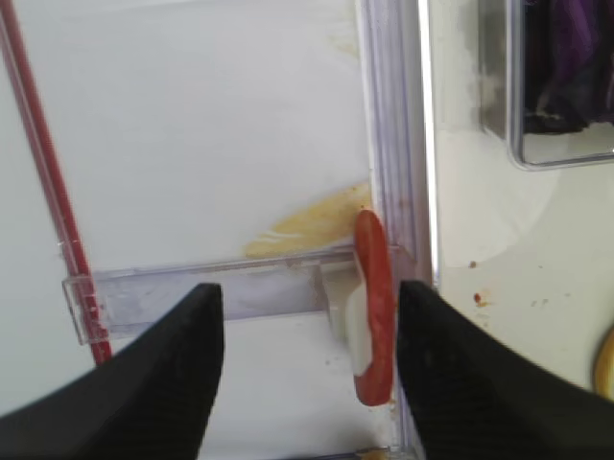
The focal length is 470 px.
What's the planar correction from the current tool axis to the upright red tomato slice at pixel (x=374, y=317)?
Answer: right 0.029 m, down 0.051 m
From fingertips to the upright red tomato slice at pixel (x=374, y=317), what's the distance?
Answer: 0.093 m
